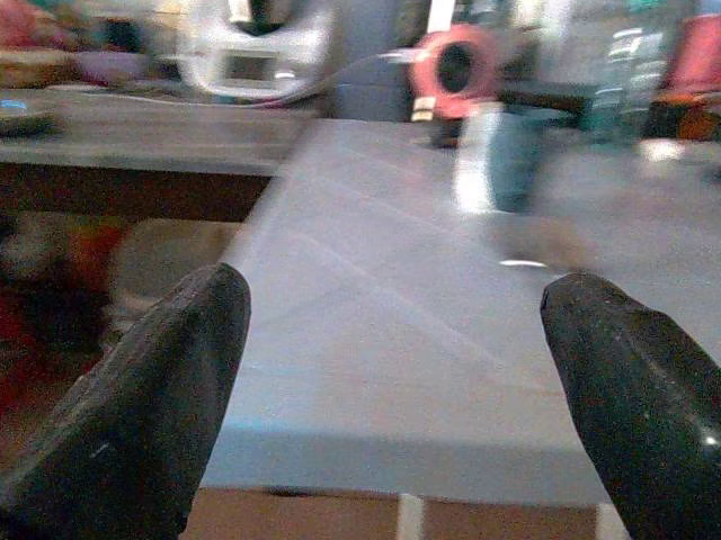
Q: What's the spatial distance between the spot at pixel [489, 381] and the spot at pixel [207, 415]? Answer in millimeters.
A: 162 mm
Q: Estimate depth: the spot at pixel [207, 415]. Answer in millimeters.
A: 78 mm
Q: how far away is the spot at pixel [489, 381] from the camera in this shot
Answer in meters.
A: 0.212 m
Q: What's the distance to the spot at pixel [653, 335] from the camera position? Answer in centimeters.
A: 7.2 cm
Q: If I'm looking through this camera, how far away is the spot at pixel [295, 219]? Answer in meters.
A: 0.394 m
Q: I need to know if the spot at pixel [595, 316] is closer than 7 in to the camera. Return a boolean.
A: True
